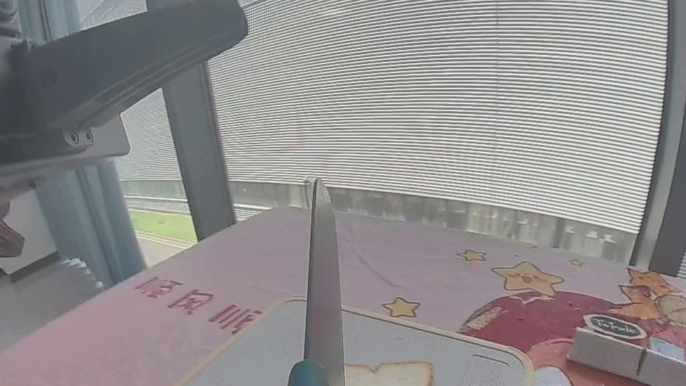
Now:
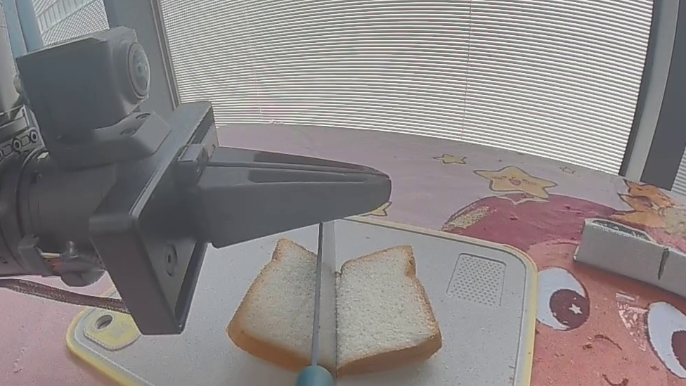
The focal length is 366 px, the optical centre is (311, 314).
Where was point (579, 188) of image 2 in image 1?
[584, 282]
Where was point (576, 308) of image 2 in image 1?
out of view
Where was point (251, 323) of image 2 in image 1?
out of view
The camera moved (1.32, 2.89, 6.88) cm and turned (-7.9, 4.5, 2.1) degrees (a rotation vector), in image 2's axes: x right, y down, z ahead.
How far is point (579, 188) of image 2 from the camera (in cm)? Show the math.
In image 1: (584, 282)
Lens distortion: too large to triangulate
Depth by eye ≈ 31.1 cm
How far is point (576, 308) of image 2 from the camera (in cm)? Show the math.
In image 1: out of view, so can't triangulate
Depth by eye ≈ 18.7 cm
